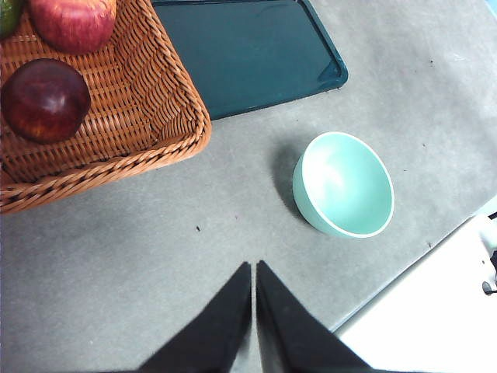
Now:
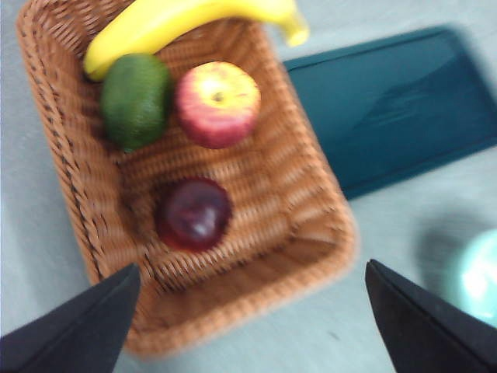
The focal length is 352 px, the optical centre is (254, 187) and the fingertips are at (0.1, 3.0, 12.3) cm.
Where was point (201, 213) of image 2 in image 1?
[53, 85]
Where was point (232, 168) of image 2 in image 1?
[93, 77]
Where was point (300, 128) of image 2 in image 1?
[155, 31]
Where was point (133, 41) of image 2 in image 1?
out of view
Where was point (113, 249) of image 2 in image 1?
out of view
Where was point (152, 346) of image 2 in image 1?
out of view
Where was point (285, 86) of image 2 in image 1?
out of view
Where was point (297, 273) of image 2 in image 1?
[156, 150]
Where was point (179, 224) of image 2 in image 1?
[28, 93]
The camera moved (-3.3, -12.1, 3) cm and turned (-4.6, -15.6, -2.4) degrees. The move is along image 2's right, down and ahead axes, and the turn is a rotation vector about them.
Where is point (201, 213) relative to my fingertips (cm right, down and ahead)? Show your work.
Match in image 1: (53, 85)
Lens distortion: small
Without the rotation = (53, 85) rotated by (4.6, 15.6, 2.4) degrees = (166, 60)
Parallax in y = 60 - 213 = -153 px
Pixels from centre = 60 - 187 = -127 px
Depth = (focal length * move down - pixels from centre * move ahead) / parallax = (352 * (-12.1) - (-127) * 3) / (-153) = (-4259.2 - (-381)) / (-153) = -3878.2 / (-153) = 25.3 cm
Right of the camera = (x - centre x) * depth / focal length = (201 - 254) * 25.3 / 352 = -3.8 cm
Down from the camera = (y - centre y) * depth / focal length = (213 - 187) * 25.3 / 352 = 1.9 cm
From the fingertips = (right, down, depth) - fingertips = (-3.8, 1.9, 25.3) - (0.1, 3.0, 12.3) = (-3.9, -1.1, 13.0) cm
Between the fingers? no
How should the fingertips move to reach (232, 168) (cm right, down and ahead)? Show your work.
Match in image 1: (93, 77)
Lens distortion: small
Without the rotation = (93, 77) rotated by (4.6, 15.6, 2.4) degrees = (201, 51)
Parallax in y = 51 - 168 = -117 px
Pixels from centre = 51 - 187 = -136 px
Depth = (focal length * move down - pixels from centre * move ahead) / parallax = (352 * (-12.1) - (-136) * 3) / (-117) = (-4259.2 - (-408)) / (-117) = -3851.2 / (-117) = 32.9 cm
Right of the camera = (x - centre x) * depth / focal length = (232 - 254) * 32.9 / 352 = -2.1 cm
Down from the camera = (y - centre y) * depth / focal length = (168 - 187) * 32.9 / 352 = -1.8 cm
From the fingertips = (right, down, depth) - fingertips = (-2.1, -1.8, 32.9) - (0.1, 3.0, 12.3) = (-2.2, -4.8, 20.6) cm
Between the fingers? no
